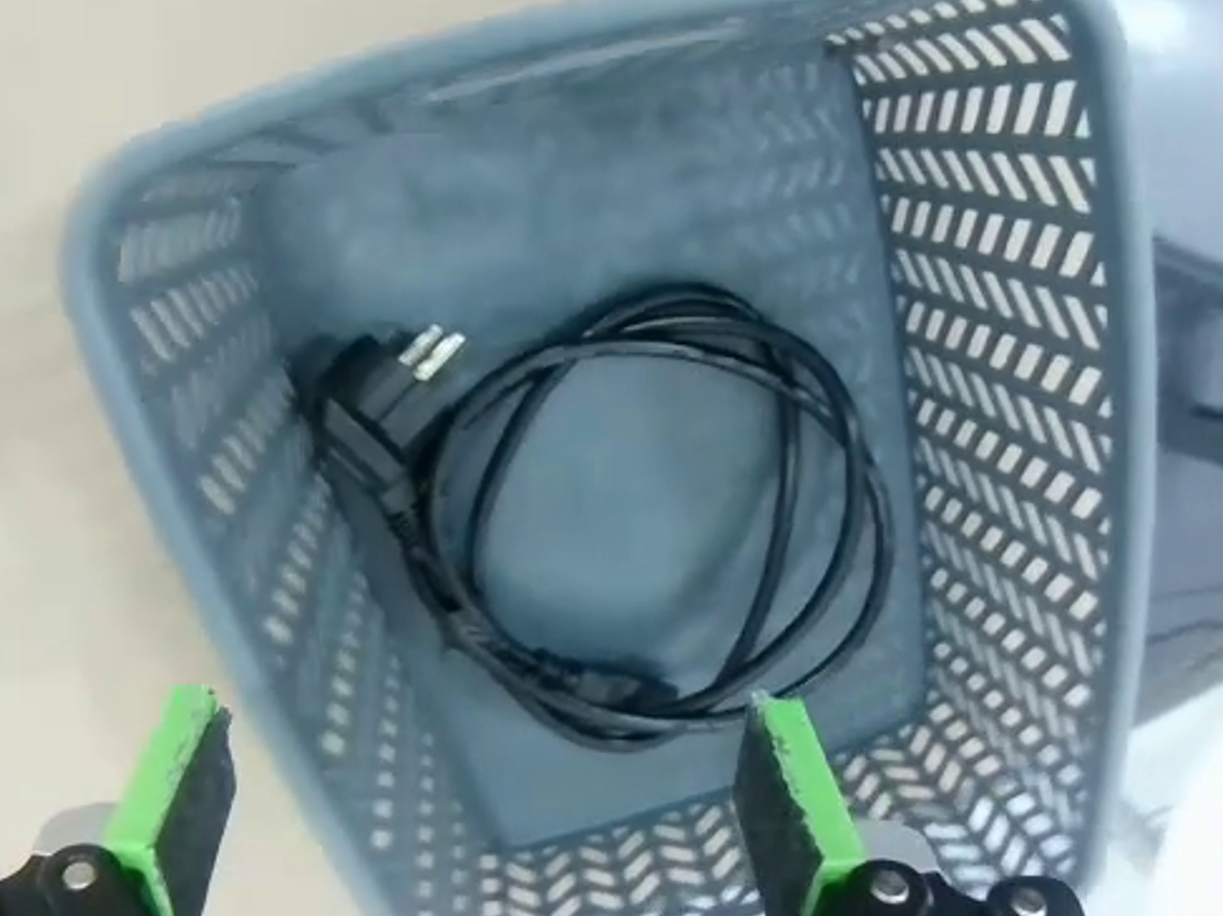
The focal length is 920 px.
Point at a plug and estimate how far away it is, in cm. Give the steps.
Position in the image: (376, 406)
Endpoints: (317, 390), (428, 426)
Span in pixels = sqrt((428 - 317)**2 + (426 - 390)**2) = 117 px
Actual span ~ 3.4 cm
Depth = focal length * actual span / span in pixels = 920 * 3.4 / 117 = 26.7 cm
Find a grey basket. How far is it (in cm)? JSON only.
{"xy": [869, 147], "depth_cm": 27.8}
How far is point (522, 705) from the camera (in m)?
0.317
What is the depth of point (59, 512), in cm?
28.9
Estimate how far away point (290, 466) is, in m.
0.252
